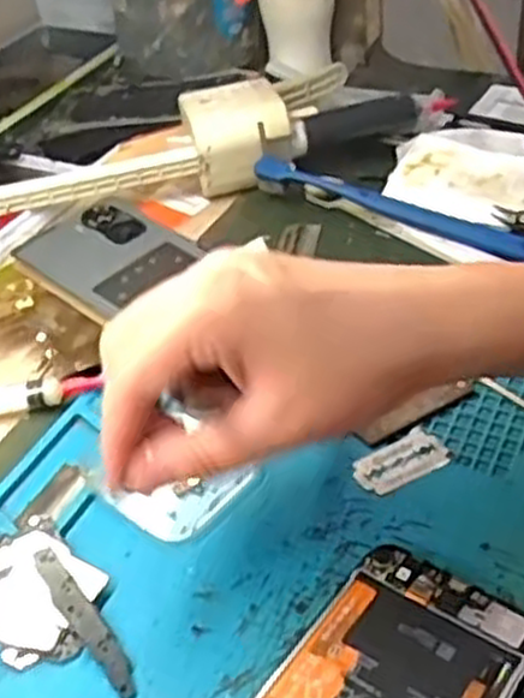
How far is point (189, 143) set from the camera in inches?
22.48

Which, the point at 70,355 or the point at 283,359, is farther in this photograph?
the point at 70,355

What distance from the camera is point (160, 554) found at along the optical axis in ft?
1.203

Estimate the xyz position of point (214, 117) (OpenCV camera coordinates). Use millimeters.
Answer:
(-29, -141, 554)

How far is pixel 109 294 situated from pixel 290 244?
0.362ft

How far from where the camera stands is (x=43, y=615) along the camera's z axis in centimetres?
34.2

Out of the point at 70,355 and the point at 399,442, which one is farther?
the point at 70,355

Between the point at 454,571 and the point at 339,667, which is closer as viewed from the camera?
the point at 339,667

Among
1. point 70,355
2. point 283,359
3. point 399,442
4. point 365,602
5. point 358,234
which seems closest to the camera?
point 283,359

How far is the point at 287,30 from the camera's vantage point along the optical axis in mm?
647

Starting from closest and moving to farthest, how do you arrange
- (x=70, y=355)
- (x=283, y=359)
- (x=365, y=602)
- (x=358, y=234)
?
(x=283, y=359)
(x=365, y=602)
(x=70, y=355)
(x=358, y=234)

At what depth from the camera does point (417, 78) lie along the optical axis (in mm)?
699

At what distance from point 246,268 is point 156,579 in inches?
5.30

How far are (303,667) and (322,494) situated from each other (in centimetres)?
8.6

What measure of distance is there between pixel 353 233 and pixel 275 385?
9.97 inches

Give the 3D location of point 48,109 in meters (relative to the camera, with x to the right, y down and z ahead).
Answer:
(-0.160, -0.180, 0.690)

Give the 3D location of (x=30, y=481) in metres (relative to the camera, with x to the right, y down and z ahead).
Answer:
(-0.101, 0.058, 0.402)

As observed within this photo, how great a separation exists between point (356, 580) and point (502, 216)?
0.255 metres

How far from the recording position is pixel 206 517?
1.234 feet

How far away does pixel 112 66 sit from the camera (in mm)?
704

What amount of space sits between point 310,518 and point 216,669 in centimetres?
7.5

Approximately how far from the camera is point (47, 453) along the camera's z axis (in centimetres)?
41.2

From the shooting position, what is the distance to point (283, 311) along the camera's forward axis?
0.979ft
